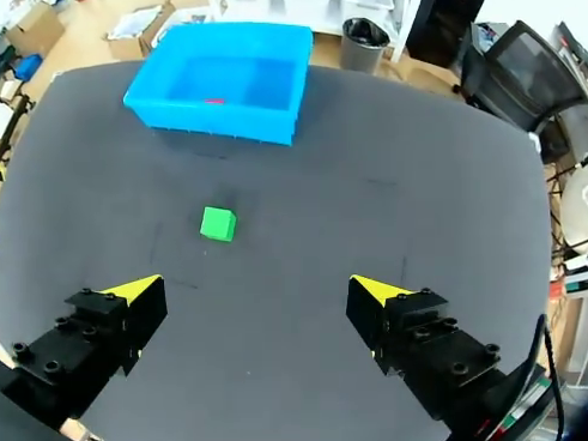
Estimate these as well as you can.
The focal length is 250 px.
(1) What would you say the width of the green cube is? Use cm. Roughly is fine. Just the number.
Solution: 3
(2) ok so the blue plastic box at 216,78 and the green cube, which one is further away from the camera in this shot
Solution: blue plastic box
